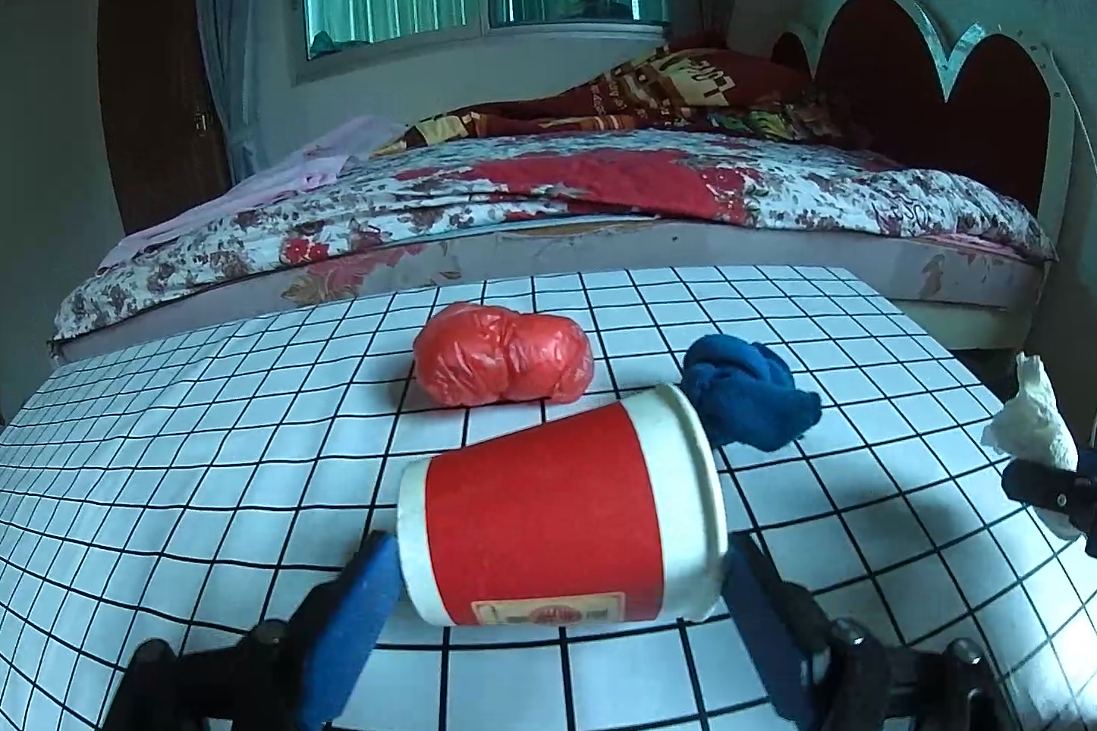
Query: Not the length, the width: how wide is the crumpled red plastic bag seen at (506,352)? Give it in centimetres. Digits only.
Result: 5.4
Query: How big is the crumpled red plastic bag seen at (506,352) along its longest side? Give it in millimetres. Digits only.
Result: 101
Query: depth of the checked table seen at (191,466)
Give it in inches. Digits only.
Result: 9.5
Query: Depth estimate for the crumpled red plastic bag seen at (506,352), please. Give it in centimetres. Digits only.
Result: 24.7
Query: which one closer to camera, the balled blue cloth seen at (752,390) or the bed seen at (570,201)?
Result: balled blue cloth
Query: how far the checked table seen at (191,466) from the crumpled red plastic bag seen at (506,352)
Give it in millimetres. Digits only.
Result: 230
